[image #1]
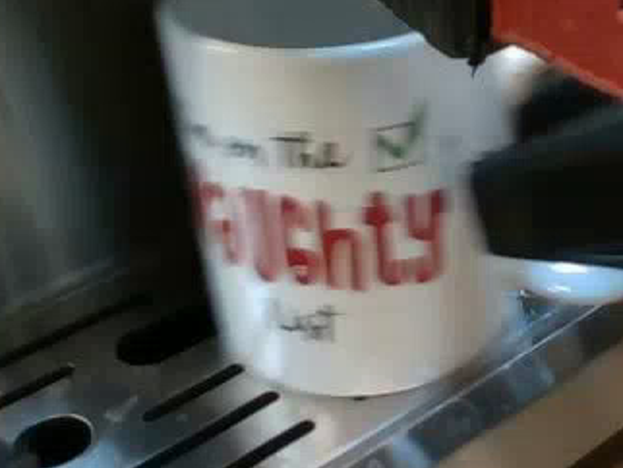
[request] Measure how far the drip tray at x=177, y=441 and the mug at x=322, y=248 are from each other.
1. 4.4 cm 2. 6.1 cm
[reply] 2.
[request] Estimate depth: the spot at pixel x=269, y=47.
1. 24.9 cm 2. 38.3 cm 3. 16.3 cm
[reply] 1.
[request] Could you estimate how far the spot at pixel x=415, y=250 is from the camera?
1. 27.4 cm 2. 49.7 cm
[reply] 1.
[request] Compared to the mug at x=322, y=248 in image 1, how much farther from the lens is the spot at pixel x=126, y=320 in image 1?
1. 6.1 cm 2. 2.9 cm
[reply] 1.
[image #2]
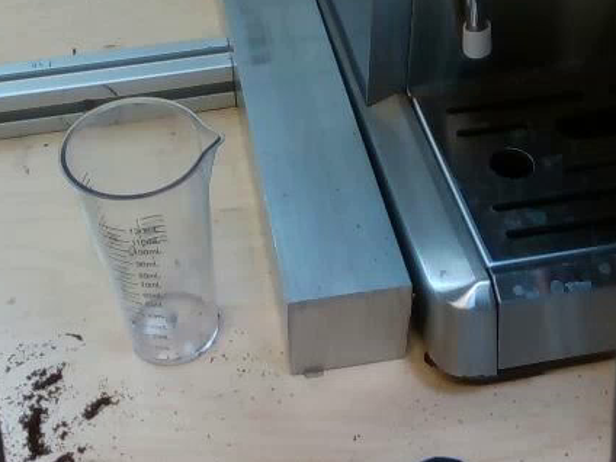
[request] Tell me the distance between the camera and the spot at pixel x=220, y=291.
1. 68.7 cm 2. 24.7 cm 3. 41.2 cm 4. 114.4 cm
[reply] 3.
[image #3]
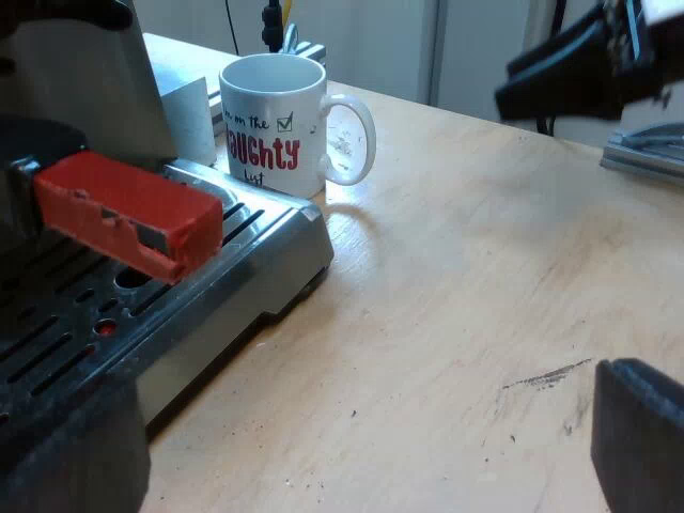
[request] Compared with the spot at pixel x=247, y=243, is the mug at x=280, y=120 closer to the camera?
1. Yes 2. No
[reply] 2.
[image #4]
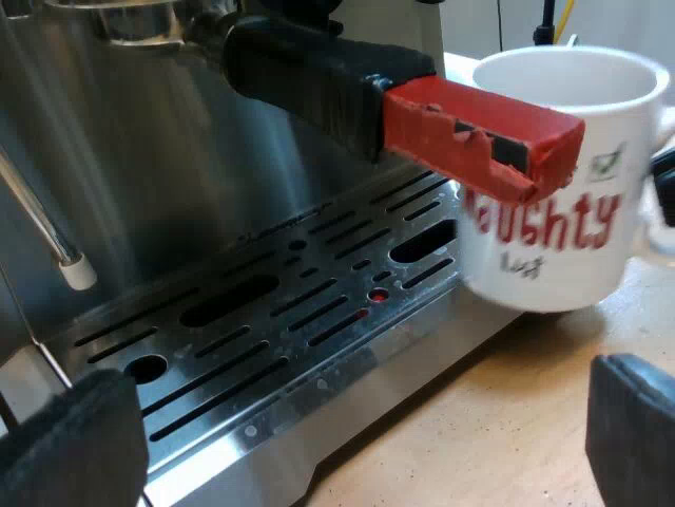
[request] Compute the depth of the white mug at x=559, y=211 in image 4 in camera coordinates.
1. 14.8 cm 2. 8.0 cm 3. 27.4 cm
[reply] 3.
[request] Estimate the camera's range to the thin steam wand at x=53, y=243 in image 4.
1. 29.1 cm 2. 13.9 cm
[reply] 1.
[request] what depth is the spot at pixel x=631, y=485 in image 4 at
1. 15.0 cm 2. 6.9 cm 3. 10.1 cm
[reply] 3.
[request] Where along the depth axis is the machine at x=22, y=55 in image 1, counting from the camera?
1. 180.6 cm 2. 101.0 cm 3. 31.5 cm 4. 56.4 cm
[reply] 3.
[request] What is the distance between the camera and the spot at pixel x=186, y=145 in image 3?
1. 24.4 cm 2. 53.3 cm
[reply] 2.
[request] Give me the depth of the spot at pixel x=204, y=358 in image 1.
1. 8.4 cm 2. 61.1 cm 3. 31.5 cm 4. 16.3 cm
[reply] 3.
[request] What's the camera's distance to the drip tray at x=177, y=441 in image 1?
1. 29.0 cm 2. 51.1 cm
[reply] 1.
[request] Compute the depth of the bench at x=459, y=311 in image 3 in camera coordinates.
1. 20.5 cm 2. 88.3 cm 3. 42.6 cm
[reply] 3.
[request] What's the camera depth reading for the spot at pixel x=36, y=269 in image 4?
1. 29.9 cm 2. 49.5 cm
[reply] 1.
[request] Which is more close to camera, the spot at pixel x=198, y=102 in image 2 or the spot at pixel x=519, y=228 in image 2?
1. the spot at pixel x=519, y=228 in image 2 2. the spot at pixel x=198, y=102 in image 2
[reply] 1.
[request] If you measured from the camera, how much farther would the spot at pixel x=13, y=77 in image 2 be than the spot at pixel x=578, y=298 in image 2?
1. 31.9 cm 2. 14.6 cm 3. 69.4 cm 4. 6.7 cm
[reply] 2.
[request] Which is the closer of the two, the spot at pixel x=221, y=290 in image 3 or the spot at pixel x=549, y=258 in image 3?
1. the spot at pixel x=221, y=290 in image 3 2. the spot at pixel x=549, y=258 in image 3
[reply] 1.
